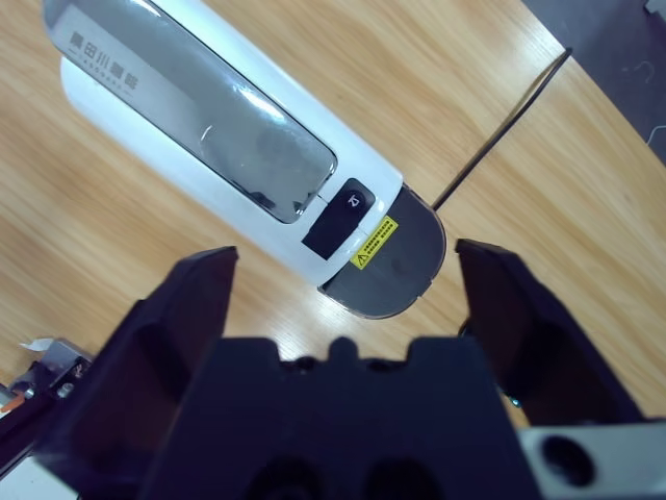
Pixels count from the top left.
With pixel [109, 283] as zero, what's the depth of pixel [596, 19]?
That's about 78.0 cm.
Not the pixel distance, the real one: how far is pixel [109, 283] from the black button at [342, 218]?
Around 35.6 cm, point to point.
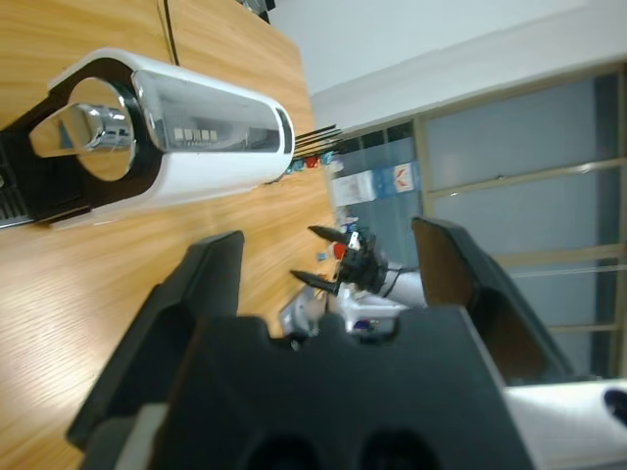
With the coffee machine at [186, 127] as zero, what's the depth of pixel [554, 226]?
That's about 182.7 cm.
Not the pixel distance, the real one: how far is the coffee machine at [186, 127] from pixel [461, 42]?
Around 226.4 cm, point to point.
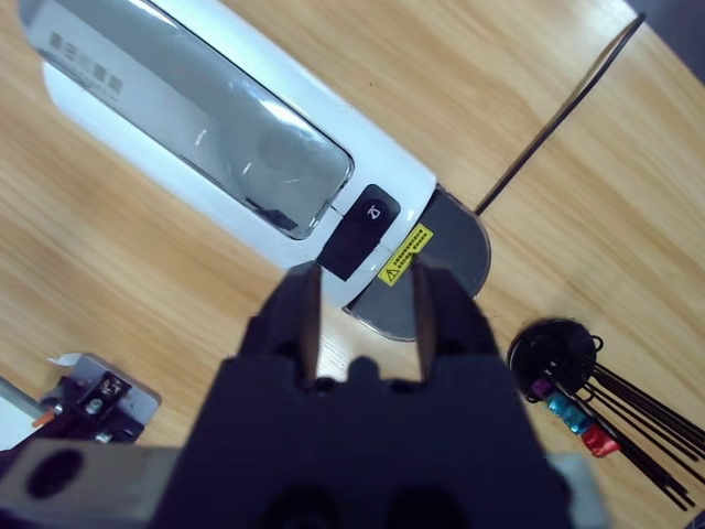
With the machine at [221, 144] as zero, what's the depth of pixel [423, 96]?
That's about 19.9 cm.
Not the pixel distance, the real one: how far is pixel [657, 510] from the machine at [221, 144]?
Around 73.9 cm, point to point.
